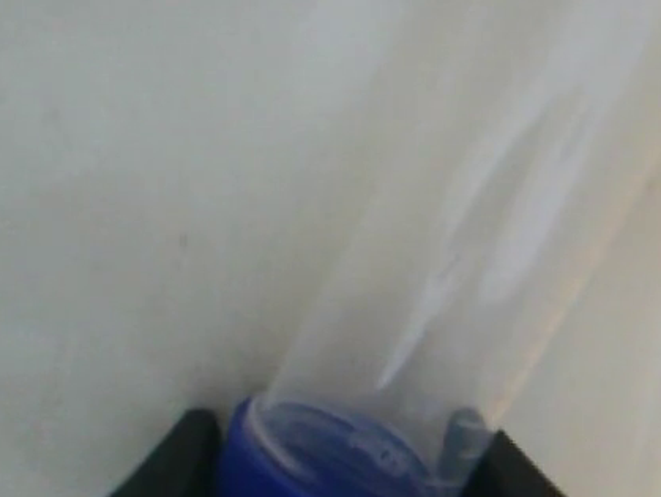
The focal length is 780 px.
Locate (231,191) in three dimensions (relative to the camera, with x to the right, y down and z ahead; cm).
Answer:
(-1.3, -0.7, 9.8)

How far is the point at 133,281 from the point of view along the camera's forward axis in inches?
4.27

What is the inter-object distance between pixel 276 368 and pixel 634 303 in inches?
2.04

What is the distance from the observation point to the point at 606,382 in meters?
0.115

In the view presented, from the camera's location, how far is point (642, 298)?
0.111 meters

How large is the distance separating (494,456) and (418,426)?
0.049 ft

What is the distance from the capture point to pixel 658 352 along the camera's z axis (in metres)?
0.114

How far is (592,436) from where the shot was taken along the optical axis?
0.118m

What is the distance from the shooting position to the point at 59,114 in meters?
0.099

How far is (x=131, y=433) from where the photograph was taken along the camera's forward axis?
0.117m

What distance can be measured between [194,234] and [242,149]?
0.51 inches

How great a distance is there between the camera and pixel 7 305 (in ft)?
0.352

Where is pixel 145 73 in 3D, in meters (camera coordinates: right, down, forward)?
(-0.023, -0.022, 0.099)

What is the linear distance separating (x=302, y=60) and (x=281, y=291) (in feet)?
0.099
